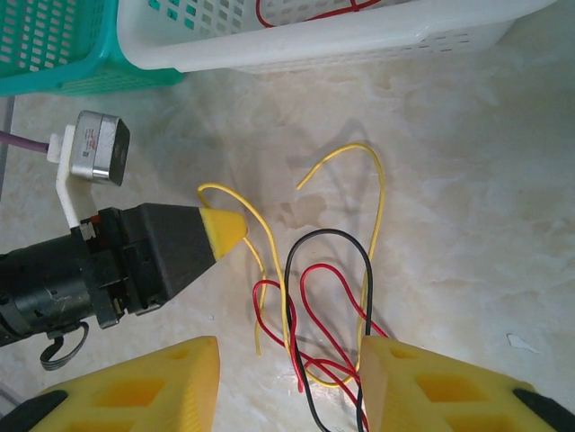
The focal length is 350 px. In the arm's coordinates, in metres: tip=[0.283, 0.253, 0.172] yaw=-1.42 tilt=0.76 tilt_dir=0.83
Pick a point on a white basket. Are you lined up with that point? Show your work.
White basket: pixel (202, 42)
Going straight down, the gripper lands at: (414, 297)
Error right in the image ≈ -0.085 m
Error up in the image ≈ 0.145 m
Image right, in the arm's axes = (cos(yaw), sin(yaw)) = (cos(-1.42), sin(-1.42)) = (0.150, -0.989)
Image up, in the arm's axes = (-sin(yaw), cos(yaw)) = (0.989, 0.150)
Move = error right × image right + error up × image up = -0.085 × (0.150, -0.989) + 0.145 × (0.989, 0.150) = (0.131, 0.106) m
New position = tip + move = (0.283, 0.253) + (0.131, 0.106) = (0.414, 0.359) m
Length of the move = √(0.131² + 0.106²) = 0.169 m
Lined up (within 0.02 m)? 0.169 ≥ 0.02, so no
